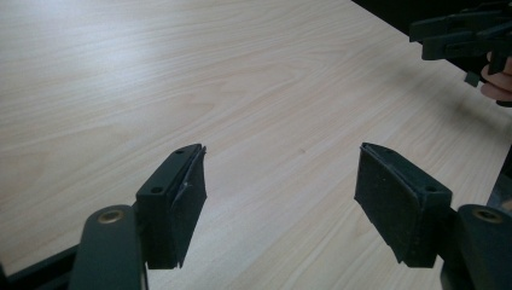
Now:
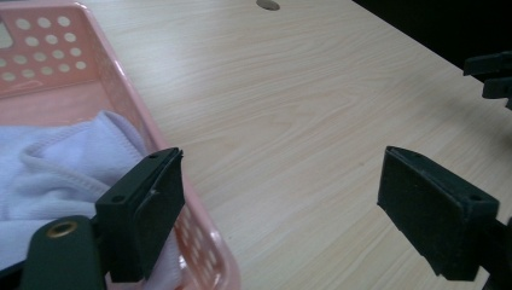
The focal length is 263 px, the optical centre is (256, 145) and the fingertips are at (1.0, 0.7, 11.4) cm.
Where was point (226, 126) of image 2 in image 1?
[122, 110]
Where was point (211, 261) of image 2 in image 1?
out of view
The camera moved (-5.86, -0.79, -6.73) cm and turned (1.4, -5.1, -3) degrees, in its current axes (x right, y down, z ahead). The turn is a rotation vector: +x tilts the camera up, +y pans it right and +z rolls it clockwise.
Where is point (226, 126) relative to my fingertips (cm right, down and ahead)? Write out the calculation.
In image 1: (122, 110)
Lens distortion: small
Corrected for the turn = (122, 110) rotated by (-1.4, 5.1, 3) degrees = (152, 112)
Shift in x = 152 − 226 = -74 px
Pixels from centre = 152 − 256 = -104 px
Depth = (focal length × move right − pixels from centre × move ahead) / shift = (263 × (-5.86) − (-104) × (-6.73)) / (-74) = (-1541.18 − 699.92) / (-74) = -2241.1 / (-74) = 30.3 cm
Right of the camera = (x − centre x) × depth / focal length = (226 − 256) × 30.3 / 263 = -3.5 cm
Down from the camera = (y − centre y) × depth / focal length = (126 − 145) × 30.3 / 263 = -2.2 cm
From the fingertips = (right, down, depth) − fingertips = (-3.5, -2.2, 30.3) − (1.0, 0.7, 11.4) = (-4.5, -2.9, 18.9) cm
If I closed now, would that point be between the fingertips? no
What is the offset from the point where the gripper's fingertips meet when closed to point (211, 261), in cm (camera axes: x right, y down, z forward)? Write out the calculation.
In image 1: out of view, so can't triangulate
Estimated depth ≈ 14.8 cm
Right of the camera = (x − centre x) × depth / focal length = (211 − 256) × 14.8 / 263 = -2.5 cm
Down from the camera = (y − centre y) × depth / focal length = (261 − 145) × 14.8 / 263 = 6.5 cm
From the fingertips = (right, down, depth) − fingertips = (-2.5, 6.5, 14.8) − (1.0, 0.7, 11.4) = (-3.5, 5.8, 3.4) cm
If I closed now, would that point be between the fingertips? no
